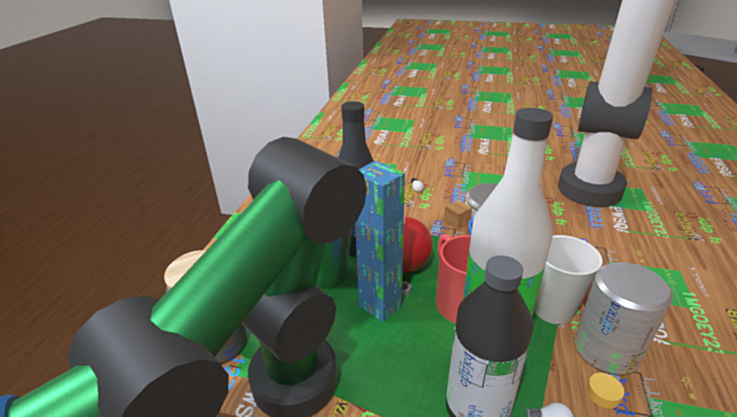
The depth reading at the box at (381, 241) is 52.0 cm.
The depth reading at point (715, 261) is 67.7 cm.
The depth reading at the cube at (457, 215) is 73.9 cm.
